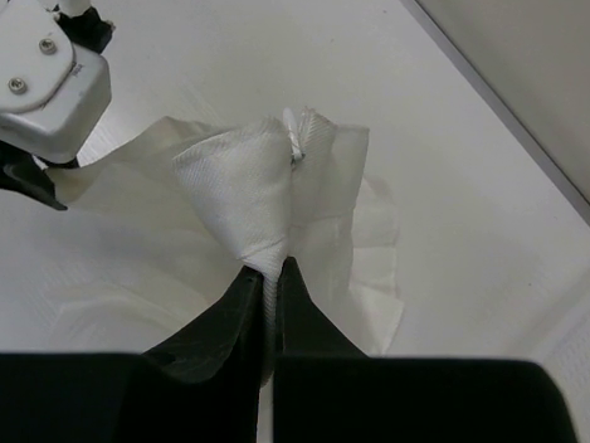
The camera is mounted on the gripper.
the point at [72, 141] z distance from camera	20.2 centimeters
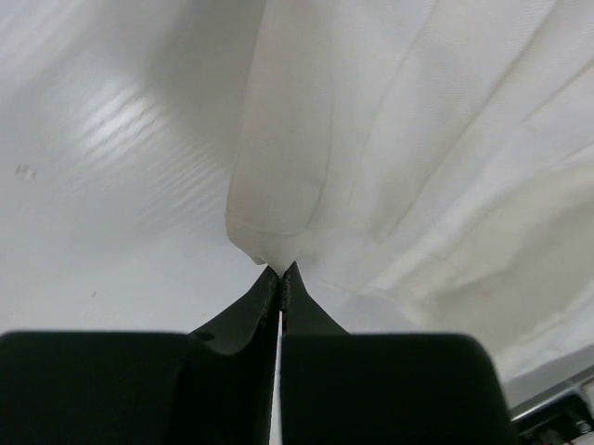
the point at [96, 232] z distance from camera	17.9 centimeters
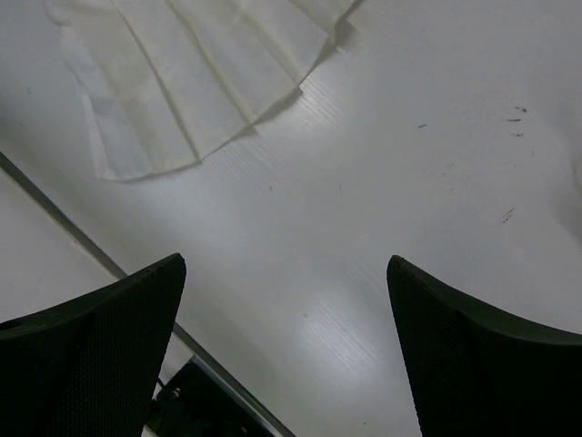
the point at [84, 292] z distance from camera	42.8 centimeters
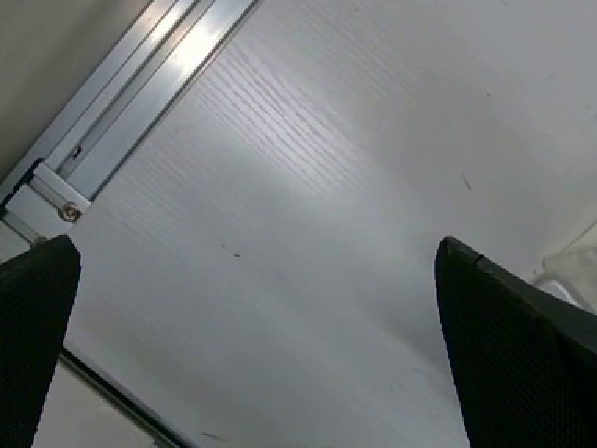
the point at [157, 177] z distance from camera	38.9 centimeters
